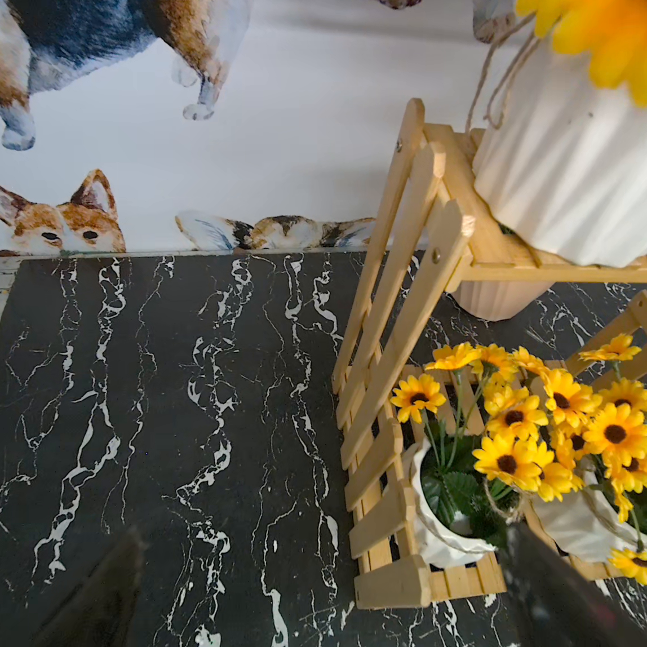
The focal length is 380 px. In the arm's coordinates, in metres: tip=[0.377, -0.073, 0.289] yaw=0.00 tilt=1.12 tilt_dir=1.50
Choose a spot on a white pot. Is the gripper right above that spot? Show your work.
White pot: at (596, 172)
Spot straight below the gripper: (280, 607)
Offset right in the image ≈ 0.093 m
Offset up in the image ≈ 0.105 m
Image right, in the arm's axes = (cos(yaw), sin(yaw)) = (cos(0.00), sin(0.00)) = (1.000, 0.000)
Image up, in the arm's axes = (-sin(yaw), cos(yaw)) = (0.000, 1.000)
Move = offset right × image right + offset up × image up = 0.093 × (1.000, 0.000) + 0.105 × (0.000, 1.000) = (0.093, 0.105) m
Target = tip + move = (0.377, -0.073) + (0.093, 0.105) = (0.470, 0.032) m
Length of the move = √(0.093² + 0.105²) = 0.140 m
Lined up (within 0.02 m)? 0.140 ≥ 0.02, so no
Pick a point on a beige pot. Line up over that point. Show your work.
Beige pot: at (495, 301)
Spot straight below the gripper: (280, 607)
Offset right in the image ≈ 0.243 m
Offset up in the image ≈ 0.289 m
Image right, in the arm's axes = (cos(yaw), sin(yaw)) = (cos(0.00), sin(0.00)) = (1.000, 0.000)
Image up, in the arm's axes = (-sin(yaw), cos(yaw)) = (0.000, 1.000)
Move = offset right × image right + offset up × image up = 0.243 × (1.000, 0.000) + 0.289 × (0.000, 1.000) = (0.243, 0.289) m
Target = tip + move = (0.377, -0.073) + (0.243, 0.289) = (0.620, 0.216) m
Length of the move = √(0.243² + 0.289²) = 0.378 m
Lined up before the move (within 0.02 m)? 0.378 ≥ 0.02, so no
